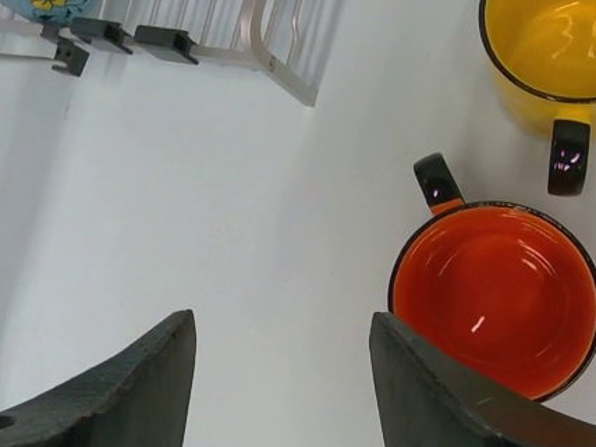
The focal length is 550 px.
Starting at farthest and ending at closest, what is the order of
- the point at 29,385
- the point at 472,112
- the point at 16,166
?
the point at 16,166 → the point at 29,385 → the point at 472,112

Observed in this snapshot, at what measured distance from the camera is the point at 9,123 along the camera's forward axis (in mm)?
483

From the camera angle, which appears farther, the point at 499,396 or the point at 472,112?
the point at 472,112

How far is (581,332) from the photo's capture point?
226 millimetres

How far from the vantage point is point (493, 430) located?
6.9 centimetres

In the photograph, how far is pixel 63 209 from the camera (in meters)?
0.446

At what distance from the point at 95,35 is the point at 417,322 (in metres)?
0.261

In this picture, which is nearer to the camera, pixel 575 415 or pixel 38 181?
pixel 575 415

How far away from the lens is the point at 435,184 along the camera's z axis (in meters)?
0.254

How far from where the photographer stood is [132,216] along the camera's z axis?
416mm

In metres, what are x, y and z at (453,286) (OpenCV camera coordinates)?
(0.086, 0.035, 0.302)

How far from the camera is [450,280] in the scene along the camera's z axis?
0.302m

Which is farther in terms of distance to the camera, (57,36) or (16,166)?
(16,166)

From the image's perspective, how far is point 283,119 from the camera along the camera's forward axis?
37.4cm

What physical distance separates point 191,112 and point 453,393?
1.157 ft

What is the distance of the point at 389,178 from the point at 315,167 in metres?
0.050

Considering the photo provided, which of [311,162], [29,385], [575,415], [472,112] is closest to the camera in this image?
[575,415]

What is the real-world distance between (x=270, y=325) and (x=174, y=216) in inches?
4.37

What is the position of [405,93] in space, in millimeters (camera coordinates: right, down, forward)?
(66, -79, 342)

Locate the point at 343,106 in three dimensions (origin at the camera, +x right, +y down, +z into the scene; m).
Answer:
(0.029, -0.075, 0.358)

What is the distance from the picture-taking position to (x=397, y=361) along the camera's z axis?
0.112 meters

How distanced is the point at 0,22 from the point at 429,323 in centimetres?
37.3

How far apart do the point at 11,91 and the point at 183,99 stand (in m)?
0.188
